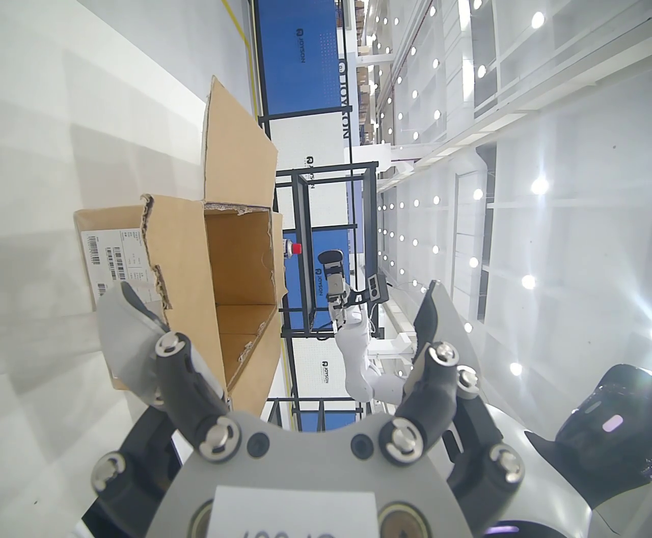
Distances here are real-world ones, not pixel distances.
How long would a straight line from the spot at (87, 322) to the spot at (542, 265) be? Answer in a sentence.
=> It's about 5.48 m.
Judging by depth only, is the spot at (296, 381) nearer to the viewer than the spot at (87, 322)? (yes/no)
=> No
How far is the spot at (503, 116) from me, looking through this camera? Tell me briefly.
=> Estimated at 3.83 m.
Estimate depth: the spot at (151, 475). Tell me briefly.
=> About 0.07 m from the camera.
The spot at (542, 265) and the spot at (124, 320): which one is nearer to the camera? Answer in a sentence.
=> The spot at (124, 320) sits closer.
